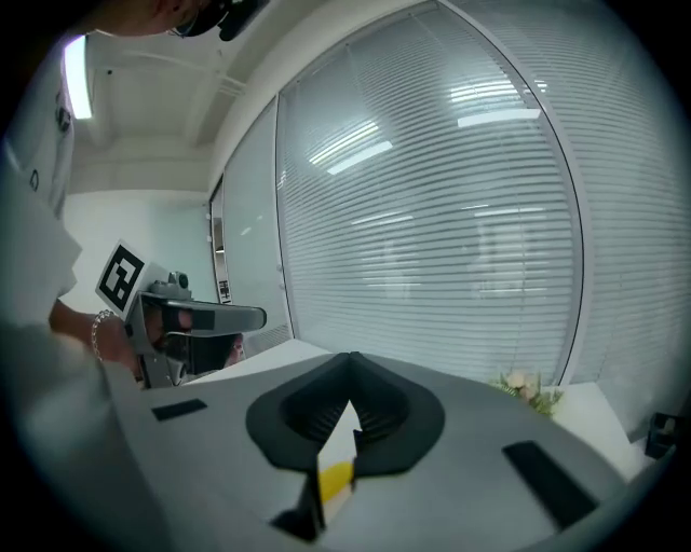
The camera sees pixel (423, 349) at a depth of 44.5 centimeters.
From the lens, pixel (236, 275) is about 124.8 centimeters away.
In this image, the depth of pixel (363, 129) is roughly 46.7 centimeters.
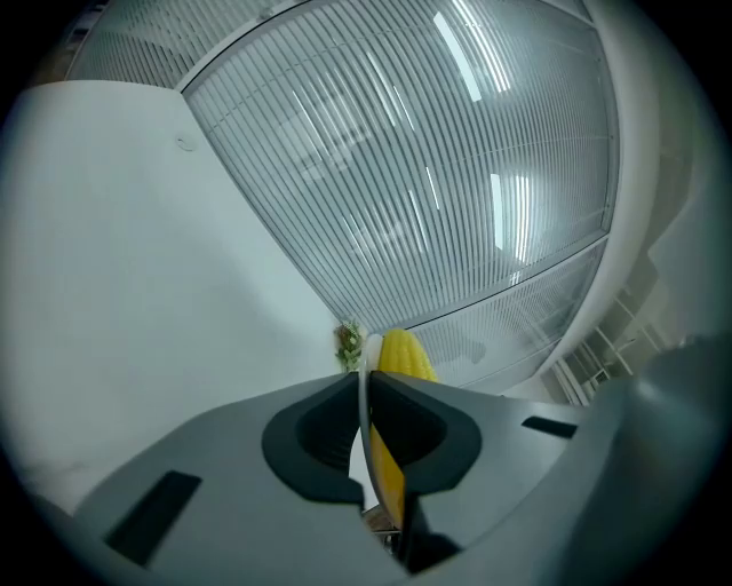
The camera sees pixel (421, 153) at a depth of 34.9 centimeters.
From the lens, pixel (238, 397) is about 20.2 centimeters away.
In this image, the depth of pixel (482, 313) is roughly 71.6 centimeters.
